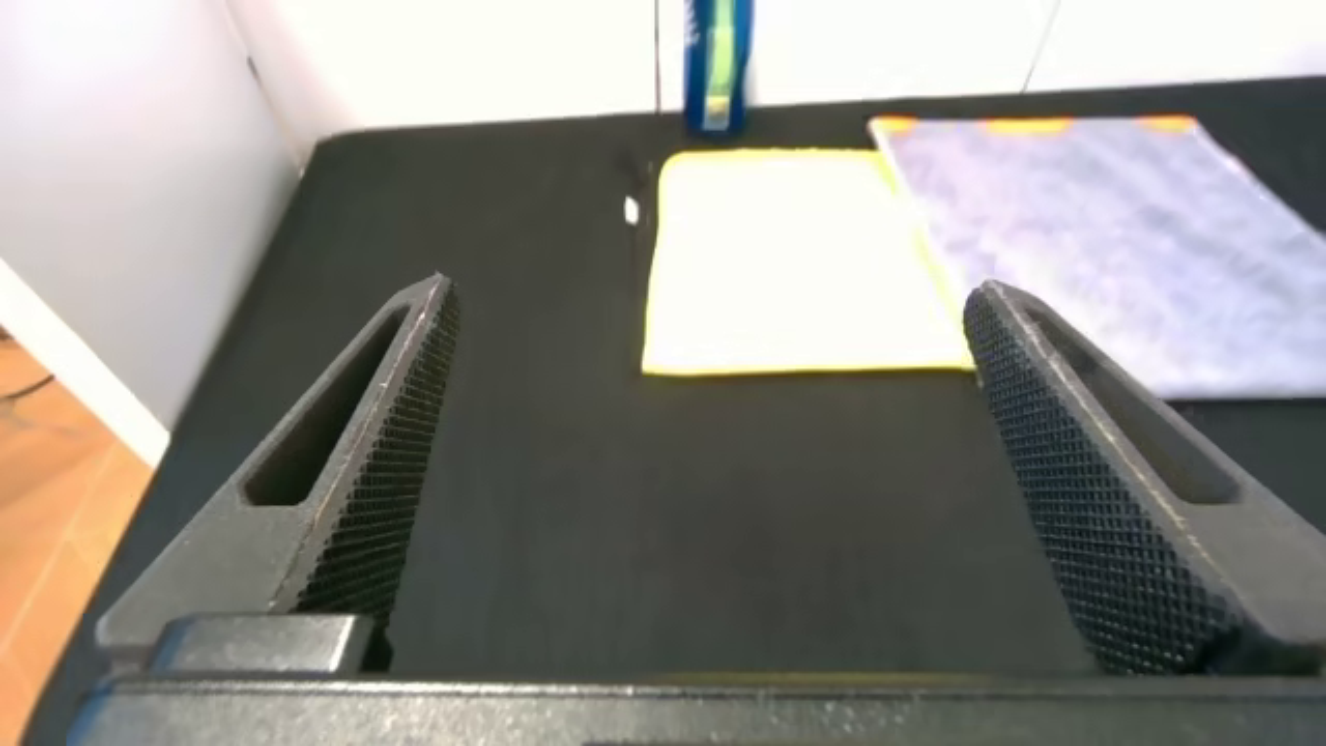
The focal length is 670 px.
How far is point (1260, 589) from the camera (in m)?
0.066
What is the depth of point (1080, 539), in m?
0.088
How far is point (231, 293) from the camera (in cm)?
51.9
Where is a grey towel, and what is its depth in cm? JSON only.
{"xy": [1132, 228], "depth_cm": 56.7}
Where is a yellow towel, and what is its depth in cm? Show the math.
Position in the image: (798, 264)
Endpoints: (651, 264), (933, 257)
Apparent span = sqrt((933 - 651)^2 + (264 - 257)^2) = 282 px
Real span ≈ 22.6 cm
Depth = focal length * real span / apparent span = 670 * 22.6 / 282 = 53.7 cm
